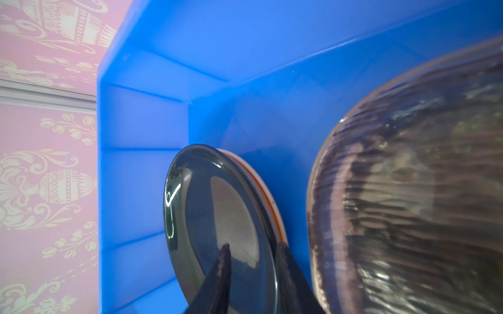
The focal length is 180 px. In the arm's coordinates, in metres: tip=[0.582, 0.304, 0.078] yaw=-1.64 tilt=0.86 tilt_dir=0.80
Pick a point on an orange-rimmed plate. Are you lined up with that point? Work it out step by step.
Orange-rimmed plate: pixel (267, 195)
Spot straight below the gripper: (266, 246)
Gap right in the picture ≈ -0.007 m
Gap up in the picture ≈ 0.026 m
Picture right, in the arm's axes = (cos(yaw), sin(yaw)) = (cos(-1.64), sin(-1.64)) = (-0.069, -0.998)
Picture up, in the arm's axes = (-sin(yaw), cos(yaw)) = (0.998, -0.069)
Move = gap right · picture right + gap up · picture up = -0.007 · (-0.069, -0.998) + 0.026 · (0.998, -0.069) = (0.026, 0.005) m
Goal = tip + move = (0.582, 0.304) + (0.026, 0.005) = (0.608, 0.309) m
Distance to move = √(0.026² + 0.005²) = 0.026 m
Lined up (within 0.02 m)? 0.026 ≥ 0.02, so no
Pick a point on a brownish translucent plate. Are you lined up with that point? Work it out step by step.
Brownish translucent plate: pixel (408, 190)
Spot straight below the gripper: (266, 246)
Gap right in the picture ≈ 0.064 m
Gap up in the picture ≈ 0.034 m
Picture right, in the arm's axes = (cos(yaw), sin(yaw)) = (cos(-1.64), sin(-1.64)) = (-0.069, -0.998)
Picture up, in the arm's axes = (-sin(yaw), cos(yaw)) = (0.998, -0.069)
Move = gap right · picture right + gap up · picture up = 0.064 · (-0.069, -0.998) + 0.034 · (0.998, -0.069) = (0.030, -0.066) m
Goal = tip + move = (0.582, 0.304) + (0.030, -0.066) = (0.612, 0.238) m
Distance to move = √(0.030² + (-0.066)²) = 0.072 m
Lined up (within 0.02 m)? 0.072 ≥ 0.02, so no
